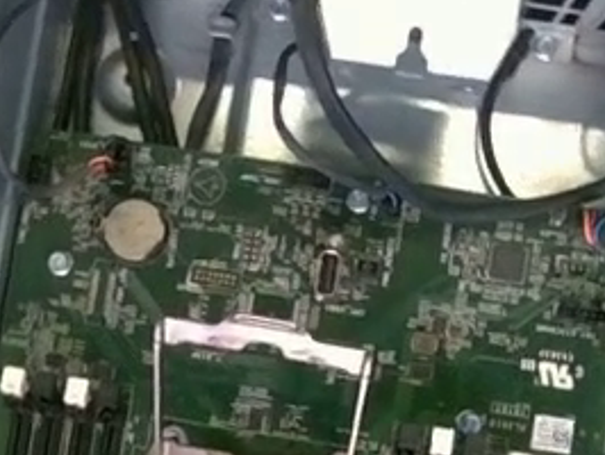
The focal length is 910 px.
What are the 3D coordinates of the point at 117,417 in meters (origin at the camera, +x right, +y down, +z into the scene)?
(-0.060, 0.061, 0.288)

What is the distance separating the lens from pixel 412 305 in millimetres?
295

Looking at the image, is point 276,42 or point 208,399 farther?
point 276,42

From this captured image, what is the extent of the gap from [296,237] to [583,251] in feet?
0.31

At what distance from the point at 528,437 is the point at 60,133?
185mm

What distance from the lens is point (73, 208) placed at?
0.998ft

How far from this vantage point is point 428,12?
22.5 centimetres

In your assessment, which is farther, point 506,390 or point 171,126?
point 171,126

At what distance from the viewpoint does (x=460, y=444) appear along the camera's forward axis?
275 mm

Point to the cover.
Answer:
[271,337]

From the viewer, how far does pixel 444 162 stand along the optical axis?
1.037 ft

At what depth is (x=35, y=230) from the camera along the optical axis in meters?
0.30

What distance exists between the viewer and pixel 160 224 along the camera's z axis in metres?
0.30

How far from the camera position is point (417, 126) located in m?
0.32

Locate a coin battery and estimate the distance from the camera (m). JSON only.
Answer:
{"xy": [135, 233], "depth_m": 0.296}

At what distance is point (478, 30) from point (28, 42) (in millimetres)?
152

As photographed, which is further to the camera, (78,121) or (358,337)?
(78,121)

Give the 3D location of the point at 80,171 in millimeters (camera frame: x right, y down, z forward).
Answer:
(-70, -17, 290)

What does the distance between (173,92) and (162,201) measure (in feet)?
0.15
